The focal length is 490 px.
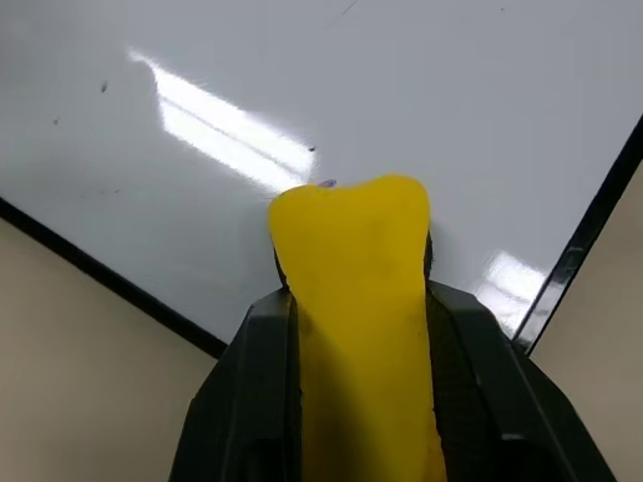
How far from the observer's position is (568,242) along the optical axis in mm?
112

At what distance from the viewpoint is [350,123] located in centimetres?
12.2

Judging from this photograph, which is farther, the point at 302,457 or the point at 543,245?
the point at 543,245

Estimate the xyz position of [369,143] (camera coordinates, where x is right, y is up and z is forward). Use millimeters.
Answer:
(12, 24, 121)

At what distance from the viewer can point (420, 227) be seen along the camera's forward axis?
9.9 centimetres

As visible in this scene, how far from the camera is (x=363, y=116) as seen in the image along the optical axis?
122mm

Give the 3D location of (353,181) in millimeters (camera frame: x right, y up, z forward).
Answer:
(8, 14, 119)

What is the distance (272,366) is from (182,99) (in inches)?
3.17

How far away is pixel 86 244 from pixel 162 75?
0.05m

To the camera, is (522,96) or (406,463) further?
(522,96)

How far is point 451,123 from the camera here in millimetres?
119

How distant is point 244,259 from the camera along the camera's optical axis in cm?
11.6

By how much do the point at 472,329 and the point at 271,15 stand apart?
0.10 metres

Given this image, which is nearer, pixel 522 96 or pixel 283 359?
pixel 283 359

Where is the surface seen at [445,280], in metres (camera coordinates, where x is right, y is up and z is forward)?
(0.029, -0.009, 0.114)

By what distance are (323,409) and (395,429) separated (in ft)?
0.04

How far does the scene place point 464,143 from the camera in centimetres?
11.8

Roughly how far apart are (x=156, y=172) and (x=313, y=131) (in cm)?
4.0

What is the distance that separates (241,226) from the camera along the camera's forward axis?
0.12 meters

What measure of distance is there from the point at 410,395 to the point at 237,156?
69 mm

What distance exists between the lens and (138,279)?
0.380 ft
